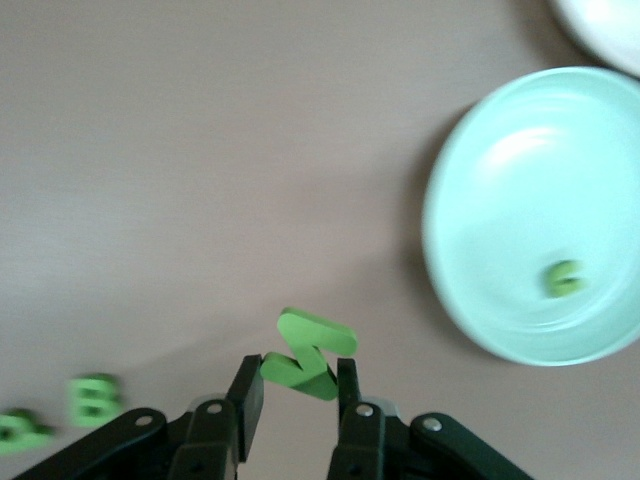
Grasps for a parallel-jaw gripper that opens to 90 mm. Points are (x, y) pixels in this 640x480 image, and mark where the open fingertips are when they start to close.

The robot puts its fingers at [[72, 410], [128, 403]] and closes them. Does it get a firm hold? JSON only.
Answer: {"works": true}

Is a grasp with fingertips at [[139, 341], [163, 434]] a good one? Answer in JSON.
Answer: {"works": false, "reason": "misses"}

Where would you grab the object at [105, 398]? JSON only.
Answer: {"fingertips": [[62, 403], [134, 390]]}

